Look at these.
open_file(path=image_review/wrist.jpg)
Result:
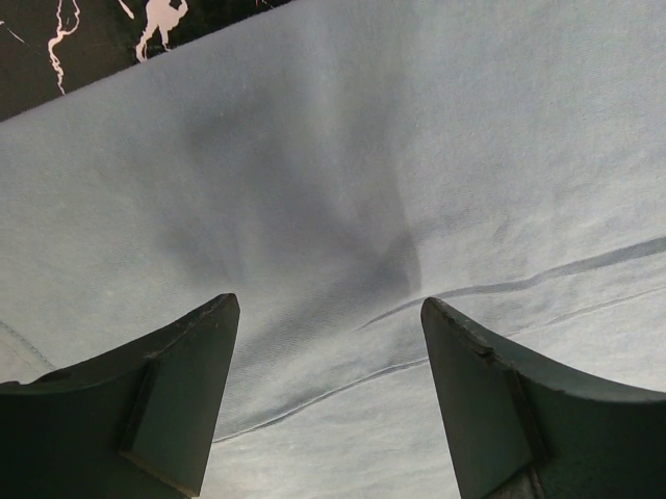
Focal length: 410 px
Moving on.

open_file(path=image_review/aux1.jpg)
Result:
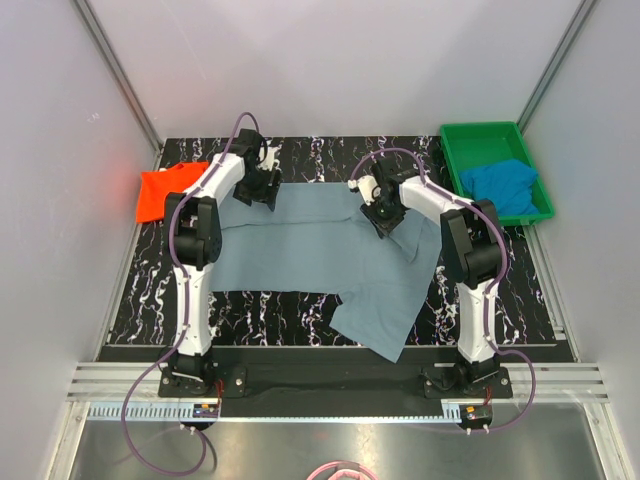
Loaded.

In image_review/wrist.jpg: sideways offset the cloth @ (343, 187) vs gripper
right: 0.5 centimeters
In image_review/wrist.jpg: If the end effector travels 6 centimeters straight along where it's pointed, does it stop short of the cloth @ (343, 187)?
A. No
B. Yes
A
